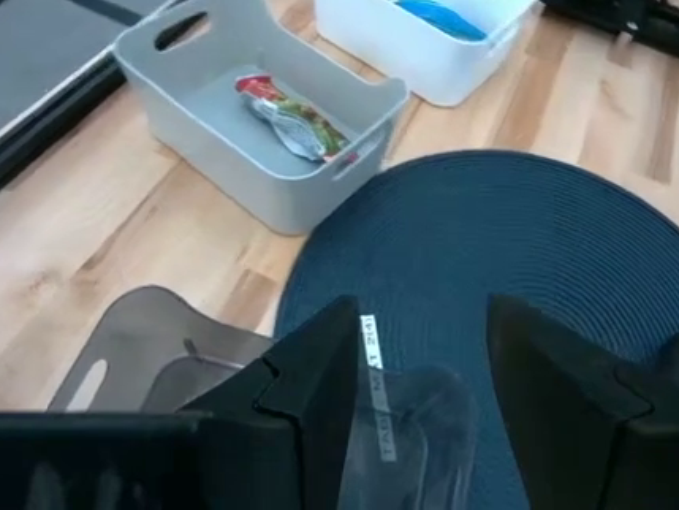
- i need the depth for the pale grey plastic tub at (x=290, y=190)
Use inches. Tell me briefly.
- Roughly 13.1 inches from the viewpoint.
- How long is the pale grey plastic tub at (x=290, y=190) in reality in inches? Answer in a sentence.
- It's 8.2 inches long.
